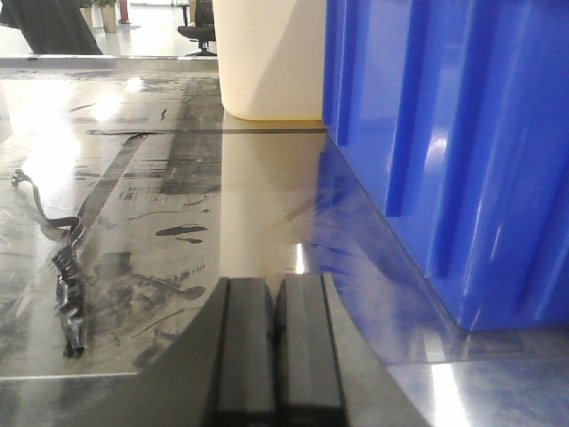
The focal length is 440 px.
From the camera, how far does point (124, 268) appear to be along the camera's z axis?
25.1 centimetres

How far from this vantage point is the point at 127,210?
0.312m

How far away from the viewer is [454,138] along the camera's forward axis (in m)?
0.192

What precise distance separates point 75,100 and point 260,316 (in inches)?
22.61

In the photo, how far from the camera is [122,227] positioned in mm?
291

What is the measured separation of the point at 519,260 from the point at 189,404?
0.175 meters

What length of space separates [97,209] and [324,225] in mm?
161

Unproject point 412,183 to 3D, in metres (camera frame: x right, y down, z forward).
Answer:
(0.078, -0.006, 0.247)

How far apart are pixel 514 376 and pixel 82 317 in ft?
0.657

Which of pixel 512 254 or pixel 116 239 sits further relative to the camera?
pixel 116 239

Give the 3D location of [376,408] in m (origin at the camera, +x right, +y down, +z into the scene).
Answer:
(0.015, 0.032, 0.066)

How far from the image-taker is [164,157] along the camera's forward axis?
403 millimetres

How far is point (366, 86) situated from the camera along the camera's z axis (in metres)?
0.311

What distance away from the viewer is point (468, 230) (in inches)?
7.82

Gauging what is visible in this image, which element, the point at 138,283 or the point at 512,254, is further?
the point at 138,283

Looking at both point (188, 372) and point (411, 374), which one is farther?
point (411, 374)

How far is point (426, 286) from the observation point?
0.789 feet
